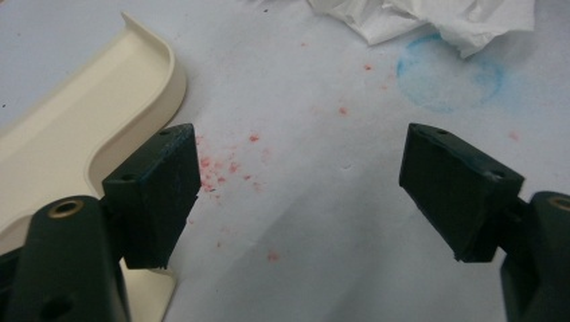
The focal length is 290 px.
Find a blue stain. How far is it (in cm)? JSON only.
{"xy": [448, 83], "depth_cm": 13.6}
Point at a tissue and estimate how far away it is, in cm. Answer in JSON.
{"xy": [469, 22], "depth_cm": 14.4}
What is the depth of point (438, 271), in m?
0.10
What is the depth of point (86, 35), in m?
0.23
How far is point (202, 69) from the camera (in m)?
0.18
